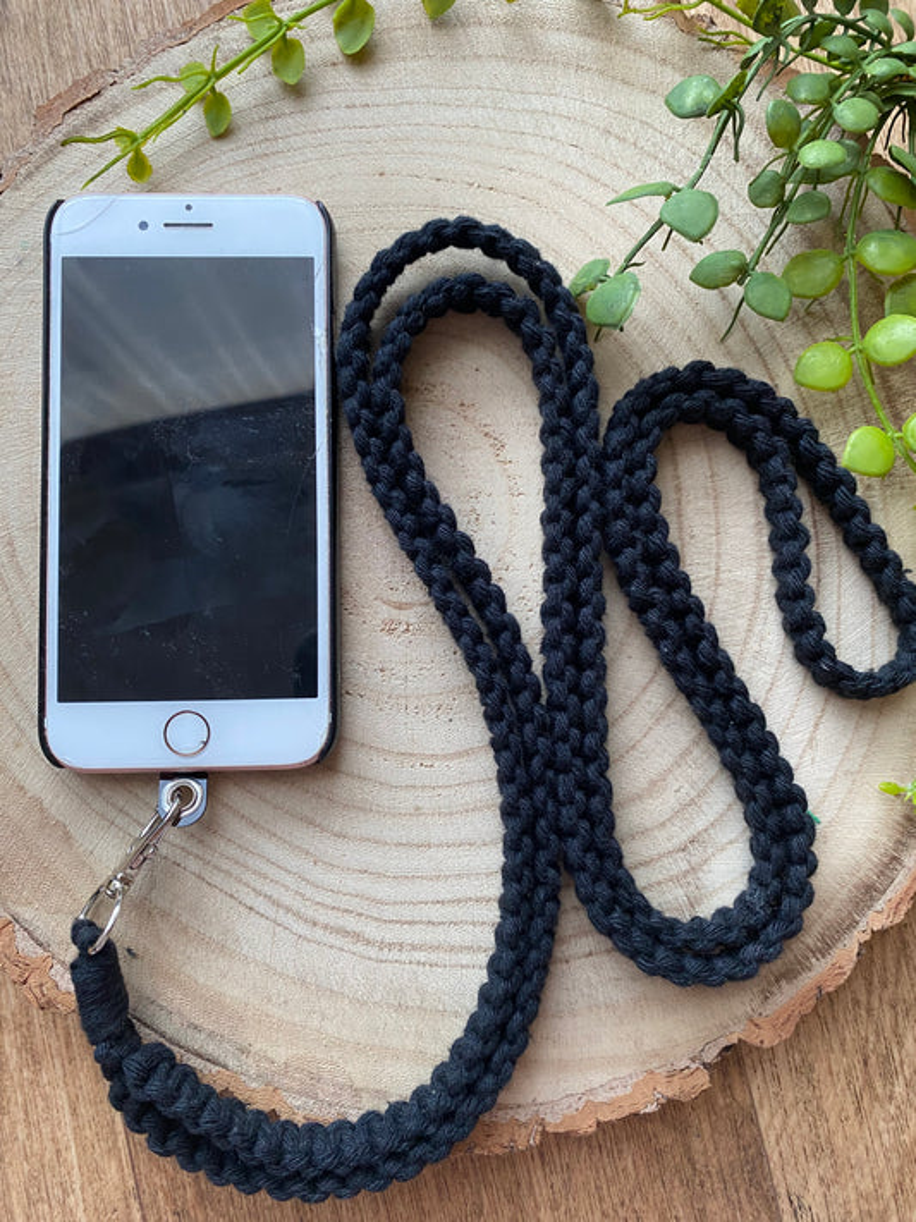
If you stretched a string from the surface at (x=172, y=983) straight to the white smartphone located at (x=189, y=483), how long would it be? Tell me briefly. approx 0.121 metres
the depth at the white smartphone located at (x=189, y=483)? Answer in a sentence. That's 0.366 metres.
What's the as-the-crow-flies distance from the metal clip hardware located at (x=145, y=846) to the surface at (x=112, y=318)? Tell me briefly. Close to 0.128 metres.
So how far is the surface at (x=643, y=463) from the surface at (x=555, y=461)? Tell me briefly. Approximately 0.022 metres.
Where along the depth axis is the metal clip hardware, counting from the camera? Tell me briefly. Roughly 0.359 metres.
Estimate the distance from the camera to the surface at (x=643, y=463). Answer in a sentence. It's roughly 0.373 metres from the lens.
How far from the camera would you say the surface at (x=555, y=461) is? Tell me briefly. 0.372 metres from the camera.
